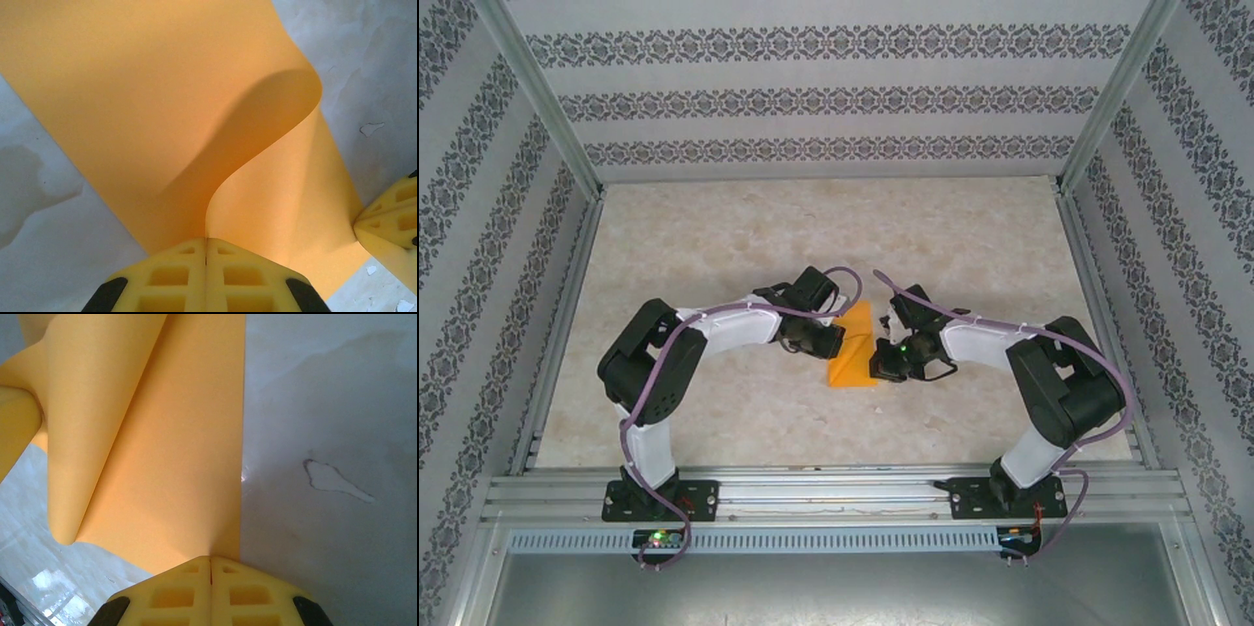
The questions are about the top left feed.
Q1. Taking depth into account, what's the distance between the spot at pixel (x=261, y=75) and the sheet near (x=195, y=110)?
A: 3 cm
B: 1 cm
C: 2 cm
A1. A

Q2. Seen from the camera, which is farther off, the spot at pixel (x=290, y=241) or the sheet near (x=195, y=110)?
A: the sheet near (x=195, y=110)
B: the spot at pixel (x=290, y=241)
A2. B

Q3. Give me the depth of the spot at pixel (x=197, y=169).
A: 15 cm
B: 10 cm
A3. B

Q4. What's the camera's distance to the spot at pixel (x=261, y=75)?
A: 11 cm
B: 17 cm
A4. A

Q5. Camera-to-spot at pixel (x=118, y=54) range?
A: 9 cm
B: 2 cm
C: 19 cm
D: 4 cm
A5. A

